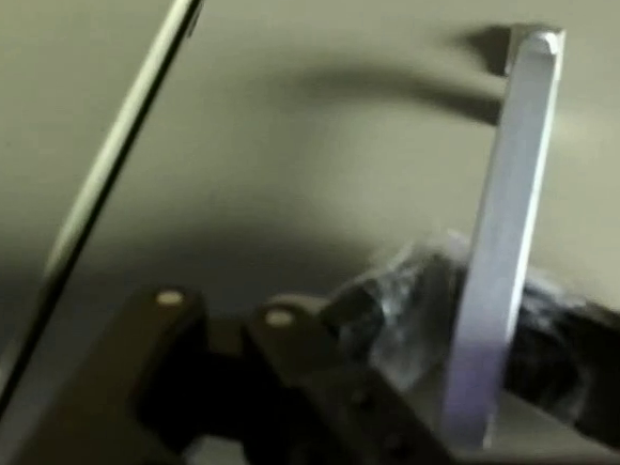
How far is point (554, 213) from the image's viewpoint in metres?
0.179

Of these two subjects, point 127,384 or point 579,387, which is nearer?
point 127,384

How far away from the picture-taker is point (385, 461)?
83mm

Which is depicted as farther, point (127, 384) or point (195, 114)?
point (195, 114)

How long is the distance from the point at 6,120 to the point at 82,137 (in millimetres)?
23

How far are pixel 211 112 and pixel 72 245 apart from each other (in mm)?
49

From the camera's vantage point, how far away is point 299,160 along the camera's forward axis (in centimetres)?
19.2

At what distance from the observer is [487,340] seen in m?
0.134

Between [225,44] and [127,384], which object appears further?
[225,44]

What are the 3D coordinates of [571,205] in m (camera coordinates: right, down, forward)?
(0.059, -0.006, 0.180)

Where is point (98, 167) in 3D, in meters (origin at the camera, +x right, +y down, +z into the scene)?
(-0.053, -0.016, 0.195)

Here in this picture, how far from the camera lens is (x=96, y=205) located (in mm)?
192

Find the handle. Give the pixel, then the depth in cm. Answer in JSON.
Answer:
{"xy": [523, 144], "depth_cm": 14.9}

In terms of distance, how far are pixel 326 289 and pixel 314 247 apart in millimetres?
11

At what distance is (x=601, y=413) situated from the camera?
5.43 inches

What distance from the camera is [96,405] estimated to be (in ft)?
0.325

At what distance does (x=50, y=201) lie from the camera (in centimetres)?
19.1

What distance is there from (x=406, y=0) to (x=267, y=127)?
0.055 meters
